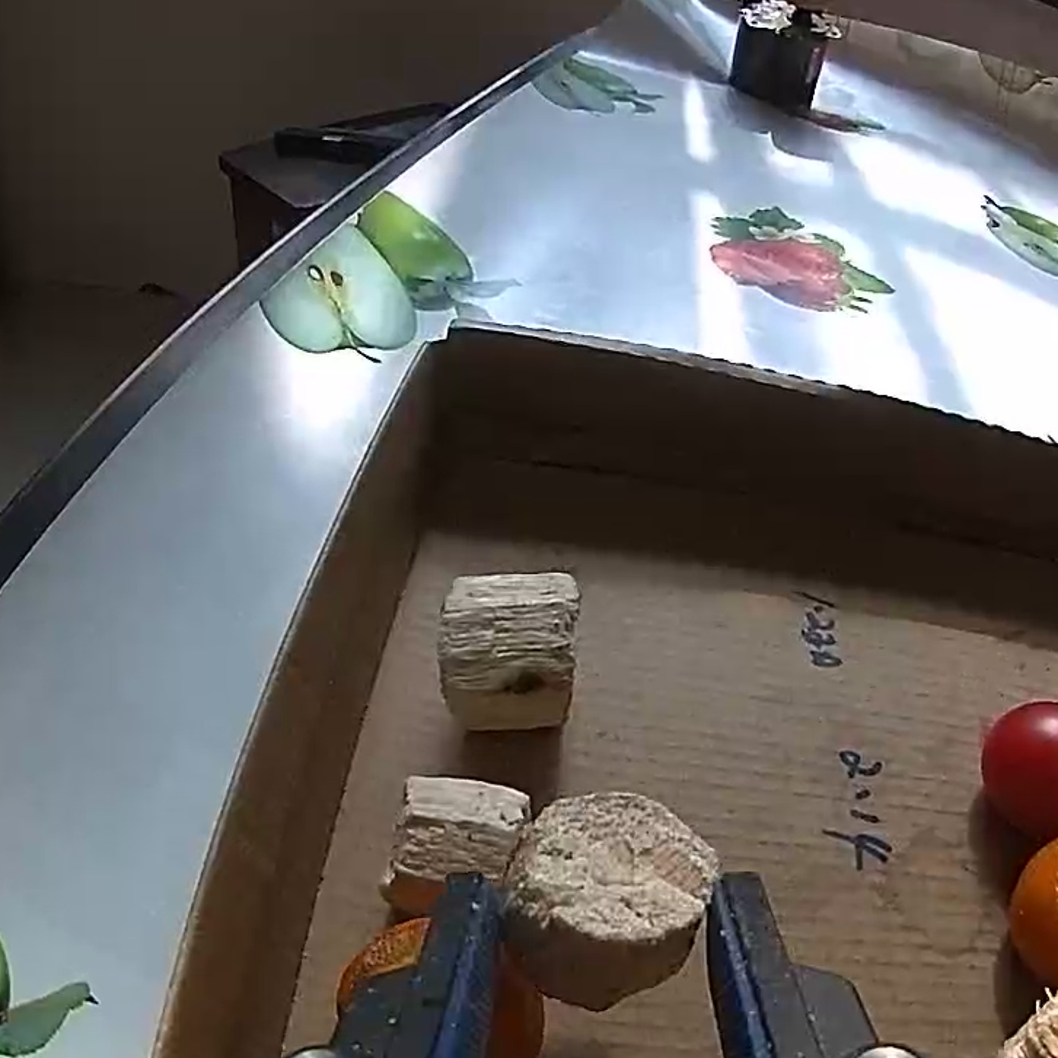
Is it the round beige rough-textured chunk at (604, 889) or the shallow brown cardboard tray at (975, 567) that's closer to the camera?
the round beige rough-textured chunk
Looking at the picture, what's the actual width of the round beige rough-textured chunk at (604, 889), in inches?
about 1.0 in
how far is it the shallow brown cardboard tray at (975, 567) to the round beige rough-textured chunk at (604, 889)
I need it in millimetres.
about 161 mm
